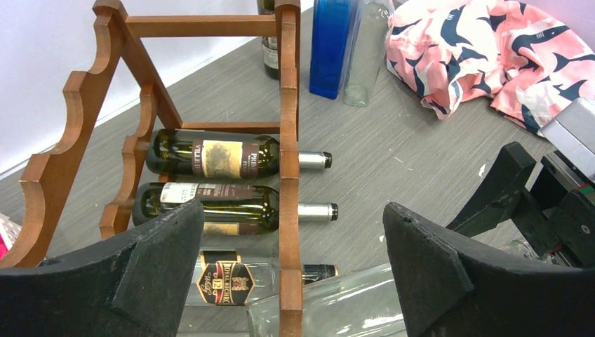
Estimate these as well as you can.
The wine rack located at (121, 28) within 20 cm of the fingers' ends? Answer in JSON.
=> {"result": false}
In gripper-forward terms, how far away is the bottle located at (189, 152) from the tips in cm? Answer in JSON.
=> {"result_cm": 23}
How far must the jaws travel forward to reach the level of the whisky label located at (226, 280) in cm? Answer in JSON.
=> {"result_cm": 5}
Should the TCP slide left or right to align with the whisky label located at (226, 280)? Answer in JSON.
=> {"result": "left"}
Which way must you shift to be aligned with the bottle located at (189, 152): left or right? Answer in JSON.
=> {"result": "left"}
